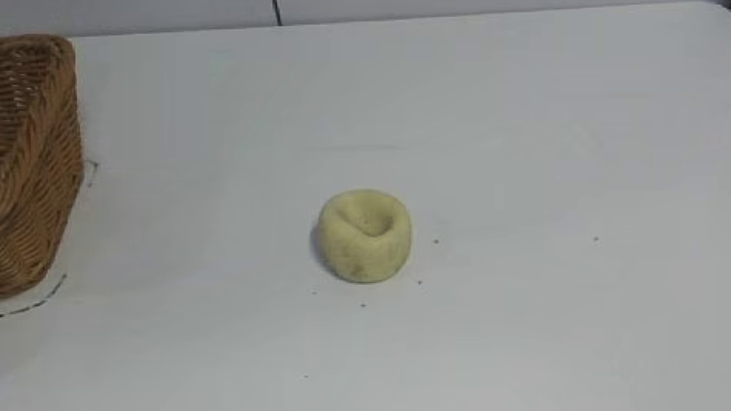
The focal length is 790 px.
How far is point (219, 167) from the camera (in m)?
0.572
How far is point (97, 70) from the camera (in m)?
0.672
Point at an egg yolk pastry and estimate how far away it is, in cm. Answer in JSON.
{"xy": [365, 236], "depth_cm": 45.8}
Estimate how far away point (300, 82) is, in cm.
64.1
